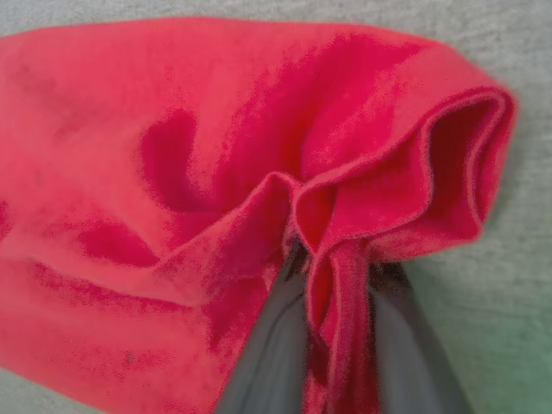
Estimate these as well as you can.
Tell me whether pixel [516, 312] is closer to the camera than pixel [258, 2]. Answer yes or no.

Yes

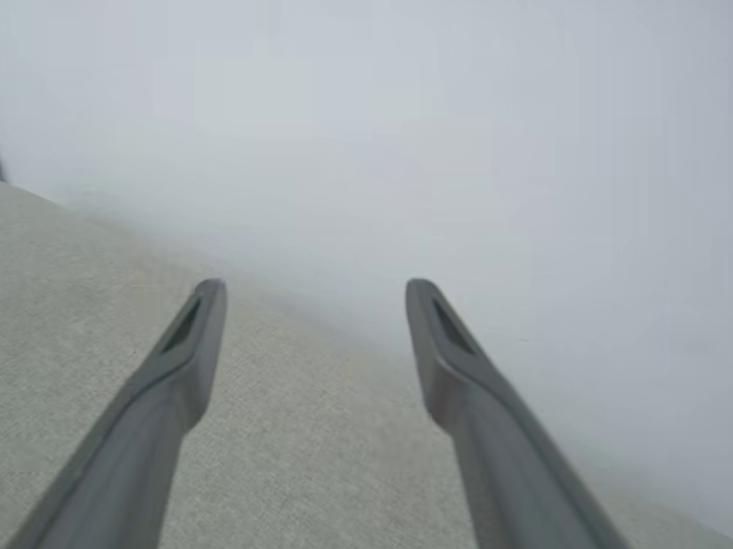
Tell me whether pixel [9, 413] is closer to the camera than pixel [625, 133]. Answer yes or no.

Yes

